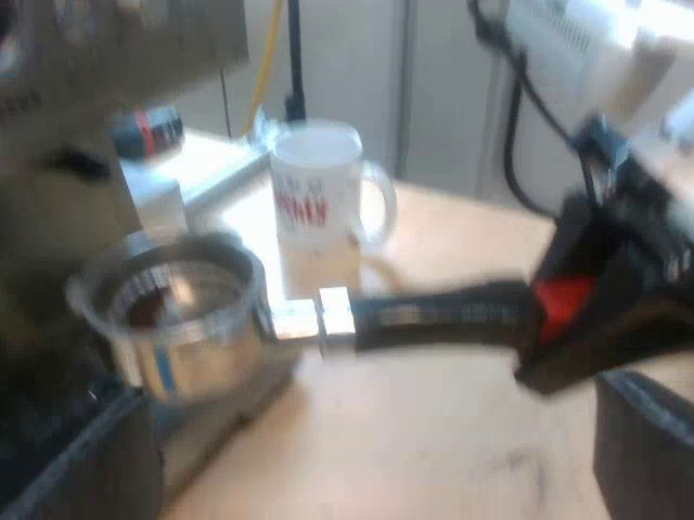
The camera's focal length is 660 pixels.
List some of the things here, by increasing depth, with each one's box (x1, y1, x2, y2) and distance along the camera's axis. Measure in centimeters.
1. black cylindrical object: [350, 280, 544, 351], 25.3 cm
2. white mug: [271, 120, 397, 249], 54.6 cm

